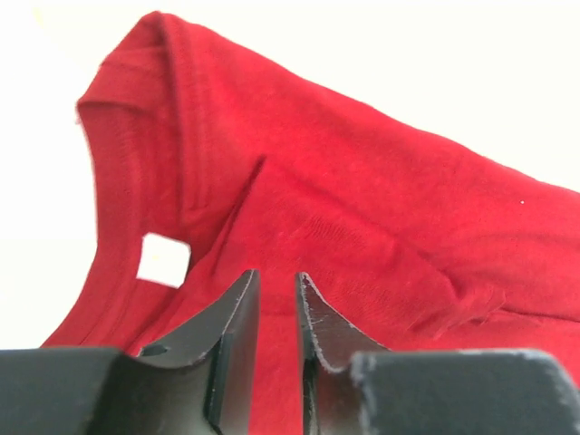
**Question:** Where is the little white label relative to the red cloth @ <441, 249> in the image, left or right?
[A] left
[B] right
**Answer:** [A]

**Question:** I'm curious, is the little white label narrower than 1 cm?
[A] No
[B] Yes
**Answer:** [A]

